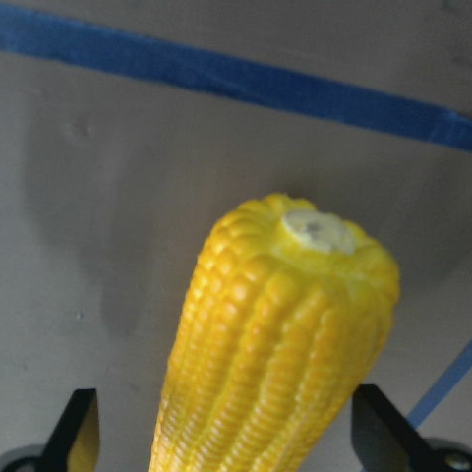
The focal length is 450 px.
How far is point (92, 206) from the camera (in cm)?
12.9
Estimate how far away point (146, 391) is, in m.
0.18
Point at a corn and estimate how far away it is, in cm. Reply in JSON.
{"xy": [292, 297], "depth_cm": 9.7}
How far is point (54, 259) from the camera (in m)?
0.14
